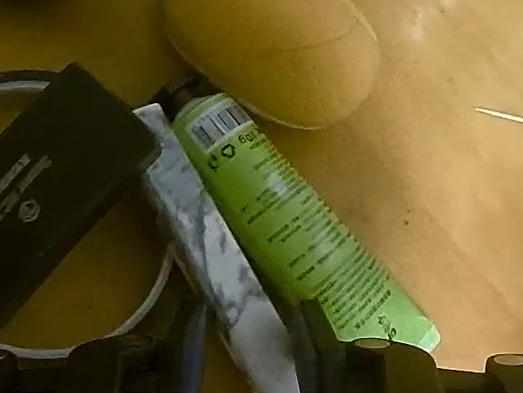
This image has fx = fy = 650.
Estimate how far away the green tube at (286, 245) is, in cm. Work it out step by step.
True size ≈ 2.7 cm
Endpoints: (258, 271), (329, 209)
Size in the image = √((329 - 258)² + (271 - 209)²) = 94 px
Distance = focal length × true size / size in the image = 650 × 2.7 / 94 = 18.7 cm
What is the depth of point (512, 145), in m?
0.241
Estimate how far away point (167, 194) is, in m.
0.171
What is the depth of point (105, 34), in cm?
21.1
